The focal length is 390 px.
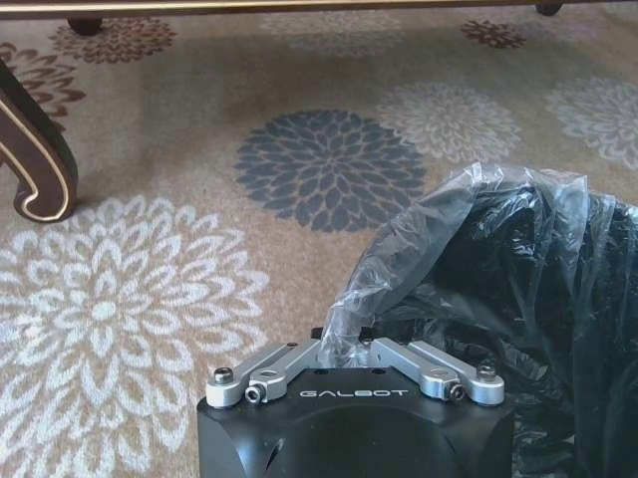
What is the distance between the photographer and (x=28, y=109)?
1.686 ft

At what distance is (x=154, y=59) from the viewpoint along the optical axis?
99.0 cm

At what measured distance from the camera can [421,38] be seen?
1199 mm

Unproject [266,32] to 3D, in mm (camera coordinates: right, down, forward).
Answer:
(-158, -621, 1140)

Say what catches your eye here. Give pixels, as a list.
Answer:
- crinkly translucent bag (429, 240)

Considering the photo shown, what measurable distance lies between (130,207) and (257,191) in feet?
0.715

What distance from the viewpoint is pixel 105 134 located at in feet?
2.564

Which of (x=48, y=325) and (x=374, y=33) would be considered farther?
(x=374, y=33)

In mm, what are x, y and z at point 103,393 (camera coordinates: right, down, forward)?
(-263, 181, 472)

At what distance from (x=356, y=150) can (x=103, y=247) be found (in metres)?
0.502

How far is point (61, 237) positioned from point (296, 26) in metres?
0.926

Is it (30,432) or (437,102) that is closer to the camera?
(30,432)

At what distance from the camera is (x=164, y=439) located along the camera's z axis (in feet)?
1.463

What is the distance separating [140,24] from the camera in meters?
1.111

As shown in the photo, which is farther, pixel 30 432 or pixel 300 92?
pixel 300 92

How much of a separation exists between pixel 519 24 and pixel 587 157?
736 mm

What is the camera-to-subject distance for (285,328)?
548 millimetres

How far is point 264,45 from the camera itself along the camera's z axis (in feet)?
3.557
